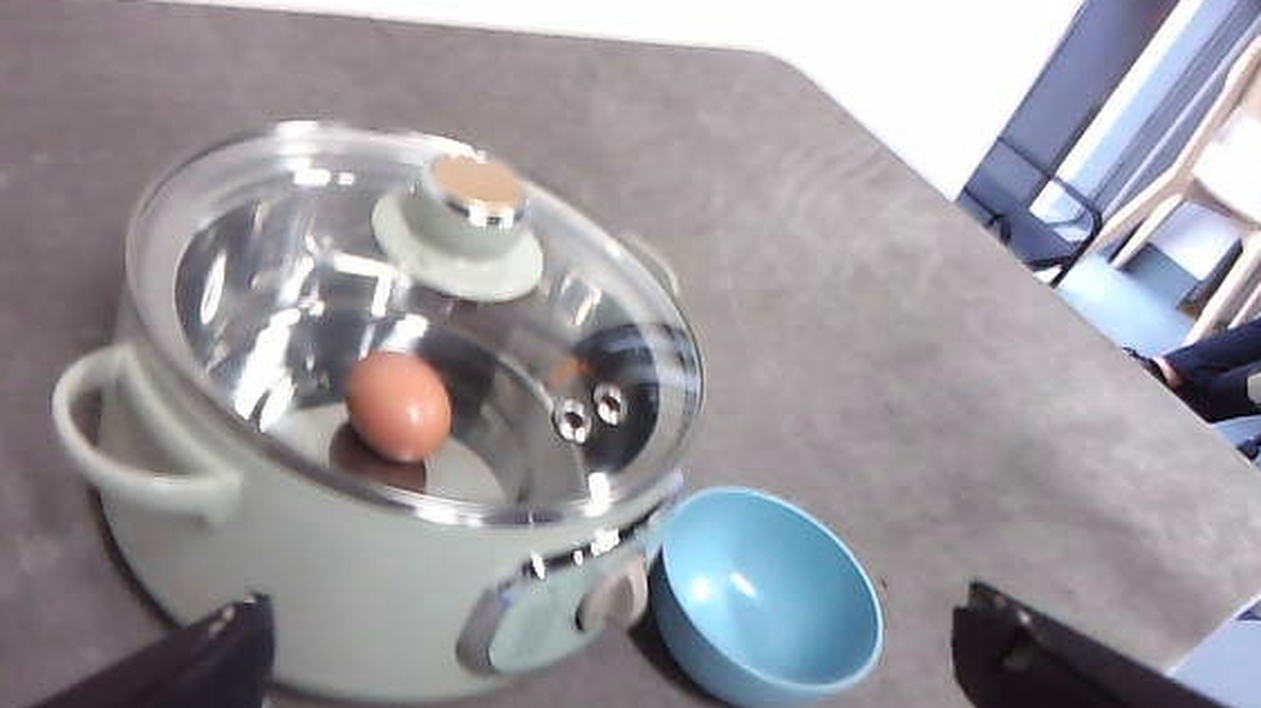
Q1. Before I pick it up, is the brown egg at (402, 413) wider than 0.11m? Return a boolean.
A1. False

